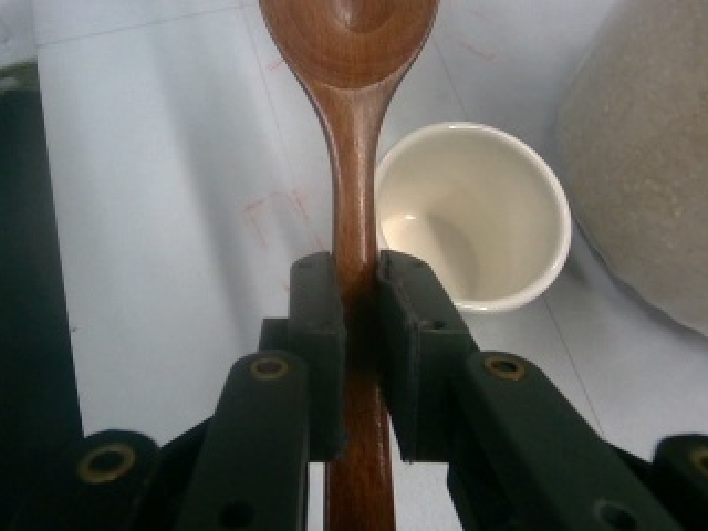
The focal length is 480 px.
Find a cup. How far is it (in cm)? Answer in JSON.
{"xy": [474, 213], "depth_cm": 19.0}
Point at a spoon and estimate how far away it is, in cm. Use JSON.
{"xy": [352, 67], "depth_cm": 9.2}
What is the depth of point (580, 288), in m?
0.212
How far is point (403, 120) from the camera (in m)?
0.236
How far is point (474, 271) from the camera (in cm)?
20.1
